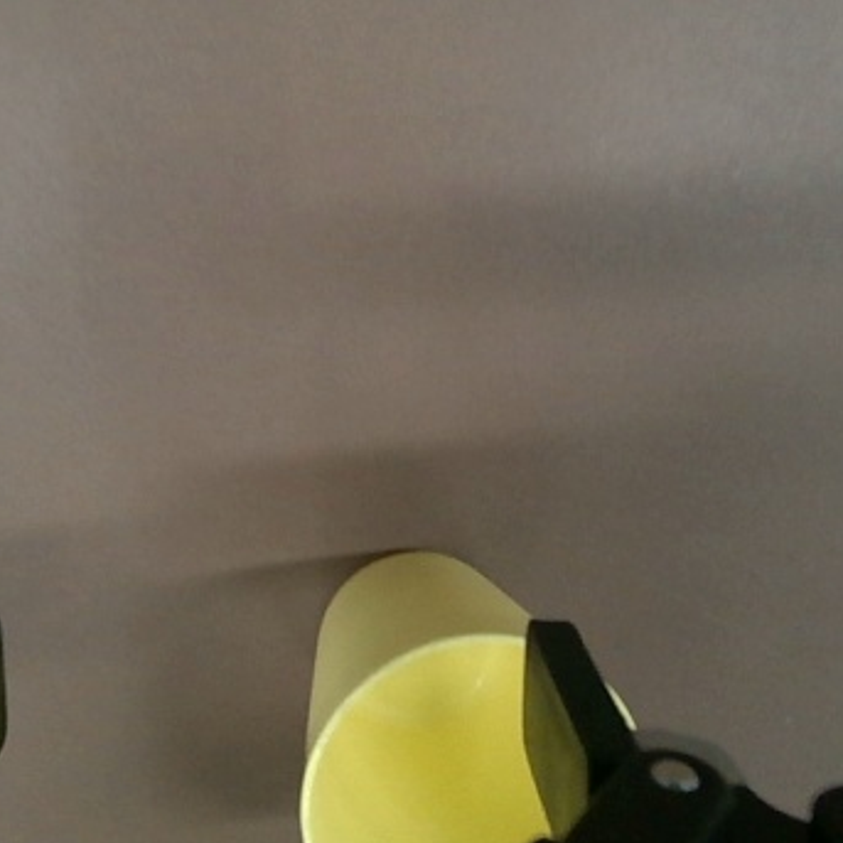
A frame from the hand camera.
vertical fingertip jog to the cup in wrist frame - 7 cm down.
sideways move to the cup - 4 cm right.
end effector advance needed to reach the cup - 7 cm.
